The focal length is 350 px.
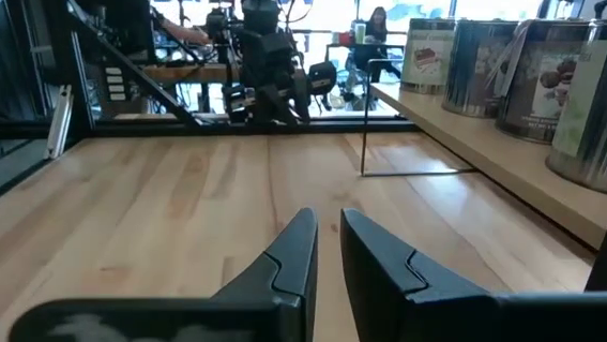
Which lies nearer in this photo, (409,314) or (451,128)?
(409,314)

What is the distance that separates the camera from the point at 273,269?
0.220 feet

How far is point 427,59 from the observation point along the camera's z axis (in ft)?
1.42

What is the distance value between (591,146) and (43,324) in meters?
0.25

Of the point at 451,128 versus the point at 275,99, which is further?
the point at 275,99

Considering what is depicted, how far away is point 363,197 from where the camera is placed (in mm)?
496

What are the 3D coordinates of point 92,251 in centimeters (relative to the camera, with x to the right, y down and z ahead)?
(-22.7, 8.6, 37.1)

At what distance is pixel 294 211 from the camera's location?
457mm

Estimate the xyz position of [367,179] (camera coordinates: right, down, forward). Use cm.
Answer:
(10.2, 1.3, 55.3)

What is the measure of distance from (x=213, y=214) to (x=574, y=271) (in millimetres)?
409

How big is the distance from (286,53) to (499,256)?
16.34 inches

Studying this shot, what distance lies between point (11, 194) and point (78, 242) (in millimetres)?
194

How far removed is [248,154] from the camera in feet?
2.10

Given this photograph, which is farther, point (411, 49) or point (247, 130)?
point (247, 130)

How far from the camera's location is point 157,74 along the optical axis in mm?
1619

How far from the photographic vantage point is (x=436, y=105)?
39.5cm

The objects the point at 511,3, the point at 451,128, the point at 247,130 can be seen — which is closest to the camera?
the point at 451,128

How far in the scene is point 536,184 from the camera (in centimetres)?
20.6

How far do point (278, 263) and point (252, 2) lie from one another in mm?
562

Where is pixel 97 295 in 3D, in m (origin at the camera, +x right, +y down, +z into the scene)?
(-0.187, 0.113, 0.313)

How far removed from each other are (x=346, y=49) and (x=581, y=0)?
2304 millimetres

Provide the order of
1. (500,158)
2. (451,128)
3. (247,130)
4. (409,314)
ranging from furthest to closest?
1. (247,130)
2. (451,128)
3. (500,158)
4. (409,314)

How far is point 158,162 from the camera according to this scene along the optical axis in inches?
23.56
